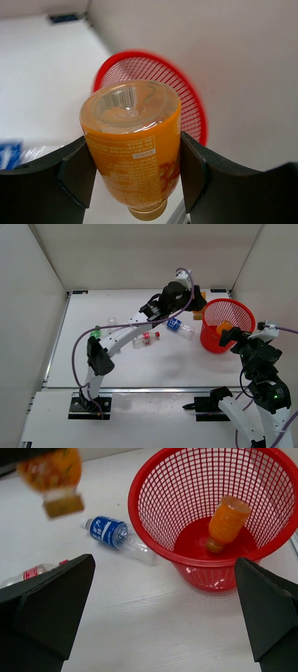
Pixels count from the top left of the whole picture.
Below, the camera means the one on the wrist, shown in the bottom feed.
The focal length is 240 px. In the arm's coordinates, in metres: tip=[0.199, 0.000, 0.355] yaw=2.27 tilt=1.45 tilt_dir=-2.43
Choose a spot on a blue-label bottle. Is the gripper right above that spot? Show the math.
Blue-label bottle: at (108, 531)
Where the gripper would land: (202, 642)
Error right in the picture ≈ -0.194 m
Error up in the picture ≈ 0.230 m
Picture right, in the arm's axes = (cos(yaw), sin(yaw)) = (cos(2.27), sin(2.27)) = (-0.644, 0.765)
Picture up, in the arm's axes = (-sin(yaw), cos(yaw)) = (-0.765, -0.644)
Move = error right * picture right + error up * picture up = -0.194 * (-0.644, 0.765) + 0.230 * (-0.765, -0.644) = (-0.051, -0.297) m
Target = tip + move = (0.199, 0.000) + (-0.051, -0.297) = (0.148, -0.297) m
Length of the move = sqrt((-0.051)^2 + (-0.297)^2) = 0.301 m
Lined up (within 0.02 m)? 0.301 >= 0.02, so no
